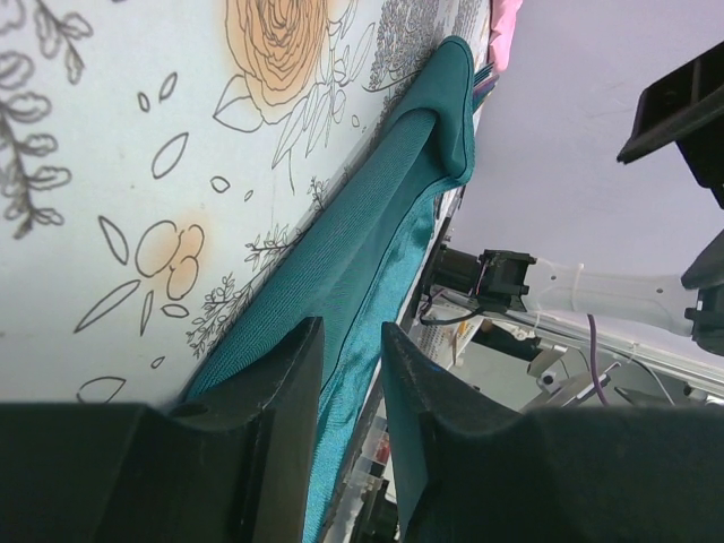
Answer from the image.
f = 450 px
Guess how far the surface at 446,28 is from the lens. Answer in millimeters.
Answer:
Approx. 234 mm.
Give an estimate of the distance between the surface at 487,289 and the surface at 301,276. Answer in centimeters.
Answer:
Approx. 57.2 cm.
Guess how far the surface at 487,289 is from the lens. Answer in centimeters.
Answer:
Approx. 65.1 cm.
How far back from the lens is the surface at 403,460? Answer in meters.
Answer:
Approx. 0.083 m.
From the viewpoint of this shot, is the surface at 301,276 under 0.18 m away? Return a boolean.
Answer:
True
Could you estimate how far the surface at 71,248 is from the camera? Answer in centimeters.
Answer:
Approx. 5.3 cm.
